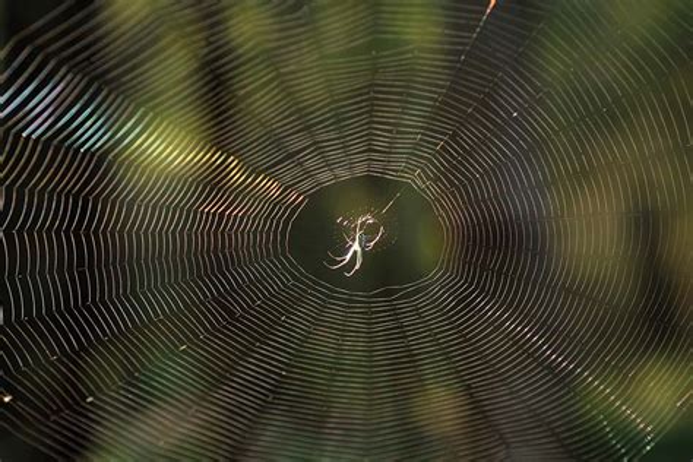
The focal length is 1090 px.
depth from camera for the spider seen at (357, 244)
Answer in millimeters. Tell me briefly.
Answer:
I'd say 313 mm.
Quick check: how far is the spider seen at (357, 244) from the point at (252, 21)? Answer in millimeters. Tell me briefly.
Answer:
Looks like 82 mm.
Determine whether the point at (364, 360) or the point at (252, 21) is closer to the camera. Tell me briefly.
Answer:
Should be the point at (252, 21).
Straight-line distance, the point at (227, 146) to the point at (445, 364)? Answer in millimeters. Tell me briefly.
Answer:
My estimate is 87 mm.
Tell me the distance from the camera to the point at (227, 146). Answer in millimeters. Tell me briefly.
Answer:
Maybe 289 mm.
